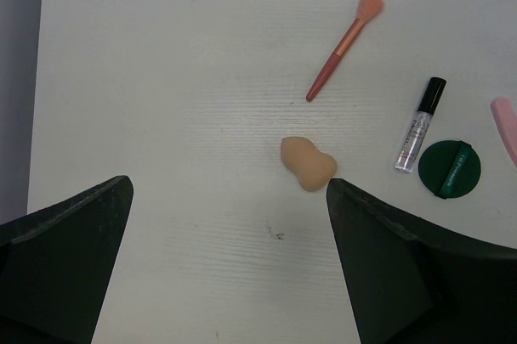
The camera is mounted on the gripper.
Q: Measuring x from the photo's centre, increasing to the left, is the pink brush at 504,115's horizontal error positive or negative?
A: Negative
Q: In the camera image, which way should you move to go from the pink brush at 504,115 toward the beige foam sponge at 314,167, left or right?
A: Left
